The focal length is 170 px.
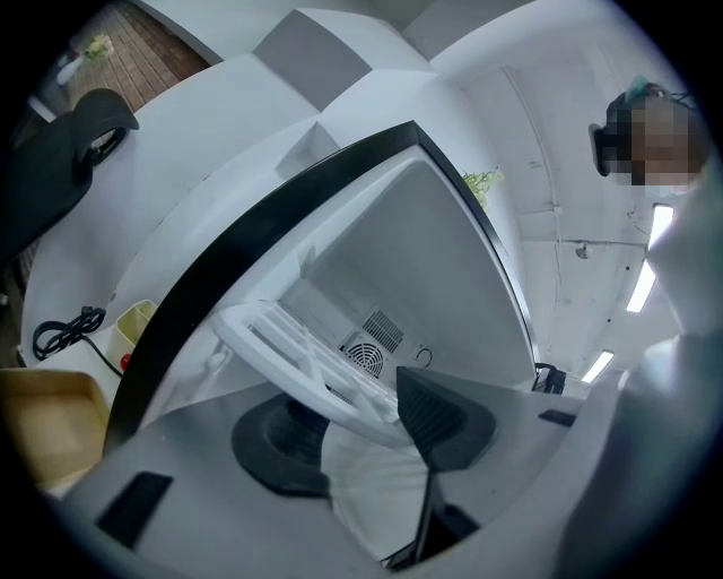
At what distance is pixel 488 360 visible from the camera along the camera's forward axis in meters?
0.230

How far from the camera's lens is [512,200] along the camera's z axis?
1305 mm

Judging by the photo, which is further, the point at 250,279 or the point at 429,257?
the point at 429,257

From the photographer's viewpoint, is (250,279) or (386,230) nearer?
(250,279)

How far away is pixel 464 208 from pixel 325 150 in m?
0.553

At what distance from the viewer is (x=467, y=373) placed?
0.941 feet

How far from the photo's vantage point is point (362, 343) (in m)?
0.289

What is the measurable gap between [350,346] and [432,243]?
21.1cm

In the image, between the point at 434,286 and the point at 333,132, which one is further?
the point at 333,132

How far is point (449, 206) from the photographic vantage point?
116 millimetres

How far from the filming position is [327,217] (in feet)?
0.250

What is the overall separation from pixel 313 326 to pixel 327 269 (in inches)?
3.70

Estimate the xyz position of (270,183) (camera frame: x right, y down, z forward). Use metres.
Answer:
(-0.296, -0.336, 0.464)

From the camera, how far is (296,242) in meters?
0.071

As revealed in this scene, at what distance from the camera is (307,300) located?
26.2 cm

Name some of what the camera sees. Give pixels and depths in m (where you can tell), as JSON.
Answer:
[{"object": "shelf", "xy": [297, 351]}, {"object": "round vent", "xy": [365, 355], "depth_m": 0.285}, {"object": "white fridge", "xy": [225, 283], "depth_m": 0.058}]

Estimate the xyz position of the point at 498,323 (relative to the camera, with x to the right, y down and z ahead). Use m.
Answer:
(0.160, 0.043, 0.166)

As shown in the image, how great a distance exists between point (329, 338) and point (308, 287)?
0.294 ft
